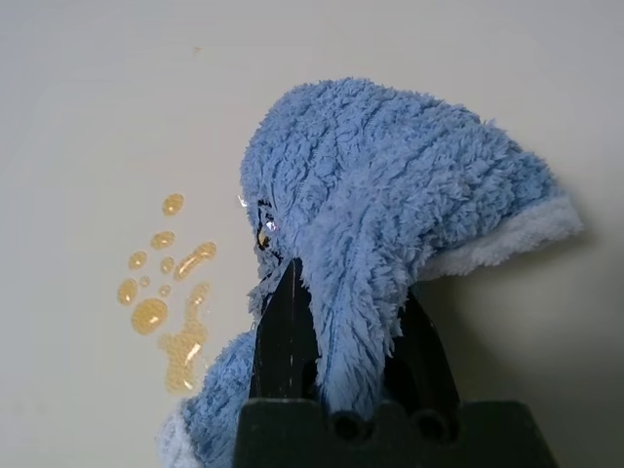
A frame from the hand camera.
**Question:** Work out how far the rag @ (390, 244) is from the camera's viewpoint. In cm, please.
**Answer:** 8.9 centimeters.

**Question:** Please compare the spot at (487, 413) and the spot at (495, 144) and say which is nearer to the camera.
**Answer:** The spot at (487, 413).

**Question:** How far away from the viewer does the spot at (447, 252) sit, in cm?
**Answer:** 10.2 centimeters.

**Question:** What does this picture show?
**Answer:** A black gripper holds a fluffy blue cloth with a white edge over a pale surface, next to a small spill of yellowish liquid.

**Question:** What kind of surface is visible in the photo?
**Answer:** It is a plain, smooth, off-white surface.

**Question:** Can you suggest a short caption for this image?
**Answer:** Gripper wiping up a spill with a blue cloth

